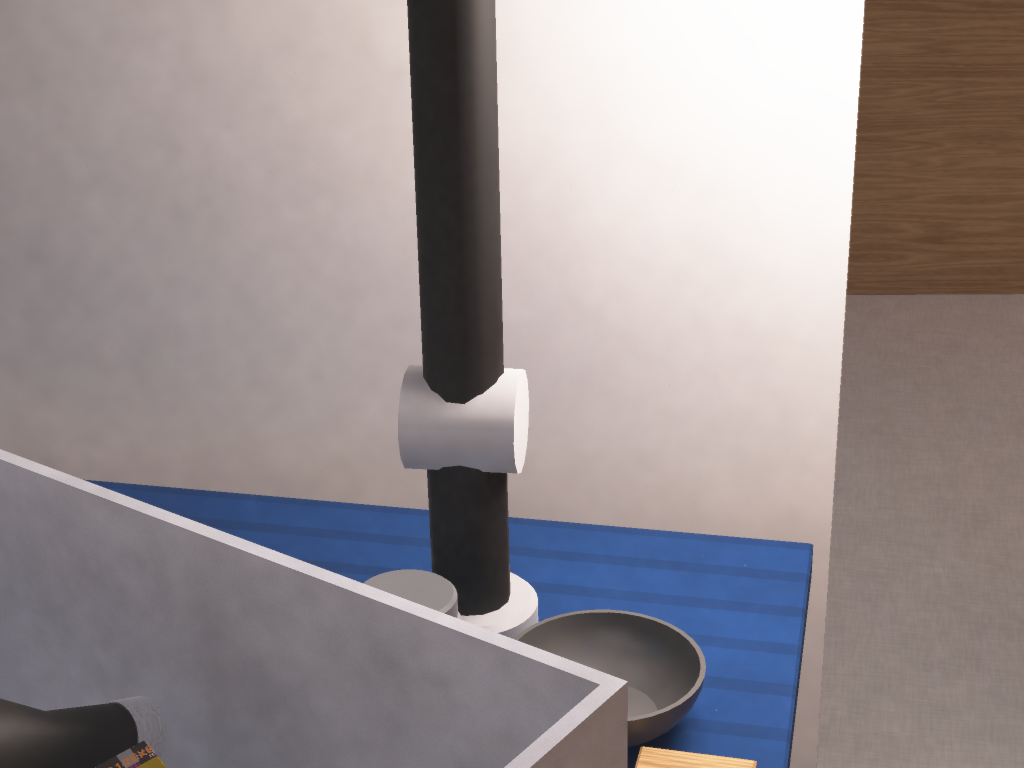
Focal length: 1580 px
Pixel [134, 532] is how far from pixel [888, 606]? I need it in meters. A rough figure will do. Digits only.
1.7
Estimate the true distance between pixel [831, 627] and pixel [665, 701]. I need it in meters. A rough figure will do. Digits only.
1.3
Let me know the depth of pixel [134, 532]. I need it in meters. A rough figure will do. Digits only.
0.7
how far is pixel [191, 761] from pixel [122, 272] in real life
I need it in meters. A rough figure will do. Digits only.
0.6
